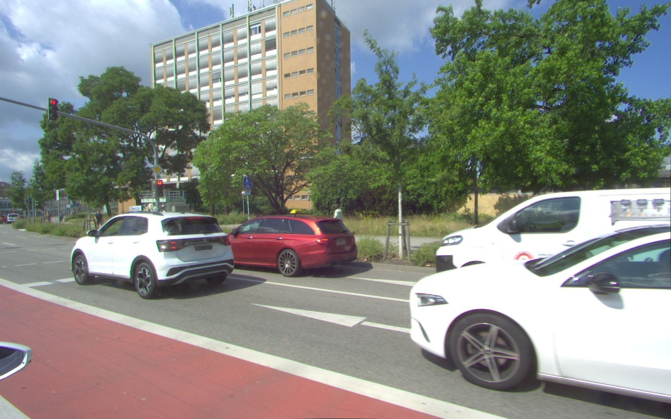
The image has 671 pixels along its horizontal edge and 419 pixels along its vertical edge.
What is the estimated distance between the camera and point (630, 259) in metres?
2.61

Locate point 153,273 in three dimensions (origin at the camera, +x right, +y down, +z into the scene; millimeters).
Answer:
(-3272, 998, 6138)

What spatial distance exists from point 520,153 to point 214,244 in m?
12.0

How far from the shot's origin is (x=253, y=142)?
62.4ft

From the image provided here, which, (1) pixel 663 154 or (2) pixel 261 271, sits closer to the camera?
(2) pixel 261 271

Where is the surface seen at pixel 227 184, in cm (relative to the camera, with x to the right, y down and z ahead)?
(-748, -206, 2360)

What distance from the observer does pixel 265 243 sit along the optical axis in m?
8.74

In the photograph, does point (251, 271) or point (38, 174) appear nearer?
point (251, 271)

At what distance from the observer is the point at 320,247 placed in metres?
8.04

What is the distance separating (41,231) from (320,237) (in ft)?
103

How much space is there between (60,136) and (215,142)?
1441 inches

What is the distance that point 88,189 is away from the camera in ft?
72.0

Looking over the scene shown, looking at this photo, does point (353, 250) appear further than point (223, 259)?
Yes

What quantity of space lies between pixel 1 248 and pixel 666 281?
73.9 feet

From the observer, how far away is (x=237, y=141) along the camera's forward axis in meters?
19.0

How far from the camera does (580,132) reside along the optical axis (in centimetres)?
1674

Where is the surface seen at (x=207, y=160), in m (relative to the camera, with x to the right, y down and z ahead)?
(-7.51, -3.12, 20.08)

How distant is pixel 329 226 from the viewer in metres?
8.54

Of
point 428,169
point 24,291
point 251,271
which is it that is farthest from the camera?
point 428,169

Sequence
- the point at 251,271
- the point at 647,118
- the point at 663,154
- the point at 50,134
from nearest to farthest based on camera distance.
the point at 251,271 < the point at 663,154 < the point at 647,118 < the point at 50,134

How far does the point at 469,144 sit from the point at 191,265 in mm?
12277

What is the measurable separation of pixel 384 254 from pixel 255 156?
14472 mm

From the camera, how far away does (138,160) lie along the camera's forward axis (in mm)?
43895
